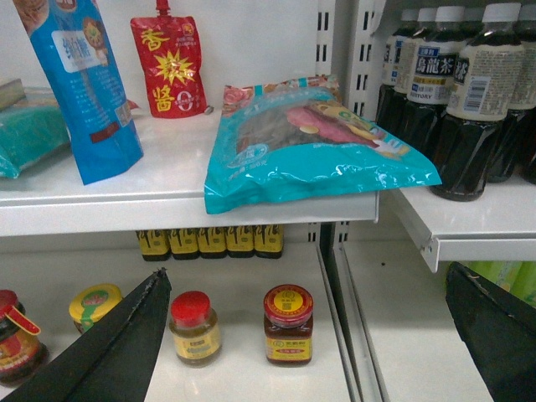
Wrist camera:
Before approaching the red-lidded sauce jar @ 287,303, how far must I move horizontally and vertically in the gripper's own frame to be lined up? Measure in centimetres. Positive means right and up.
(1.1, -28.3)
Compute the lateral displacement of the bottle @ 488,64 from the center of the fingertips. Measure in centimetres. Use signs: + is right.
21.1
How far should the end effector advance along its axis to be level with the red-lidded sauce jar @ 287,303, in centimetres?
26.3
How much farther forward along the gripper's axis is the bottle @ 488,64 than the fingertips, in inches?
11.4
